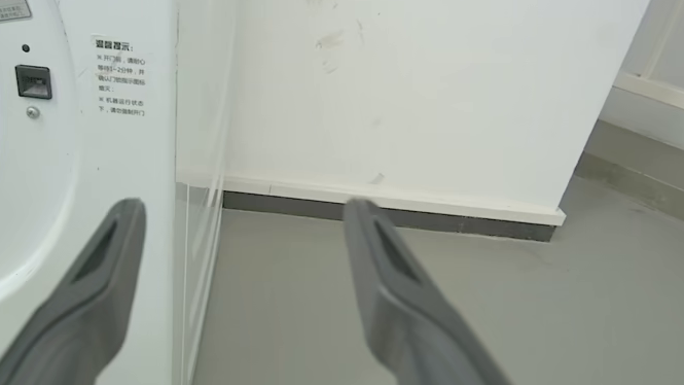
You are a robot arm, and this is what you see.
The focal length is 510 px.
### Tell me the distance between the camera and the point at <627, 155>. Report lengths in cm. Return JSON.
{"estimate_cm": 147.3}

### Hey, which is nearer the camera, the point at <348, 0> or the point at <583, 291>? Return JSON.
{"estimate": "point at <348, 0>"}

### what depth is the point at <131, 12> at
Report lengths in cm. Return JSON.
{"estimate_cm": 27.3}

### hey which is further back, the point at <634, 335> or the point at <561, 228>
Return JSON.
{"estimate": "point at <561, 228>"}

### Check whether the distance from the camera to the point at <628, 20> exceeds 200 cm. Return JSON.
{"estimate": false}

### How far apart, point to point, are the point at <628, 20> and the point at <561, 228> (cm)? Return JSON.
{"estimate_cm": 47.0}

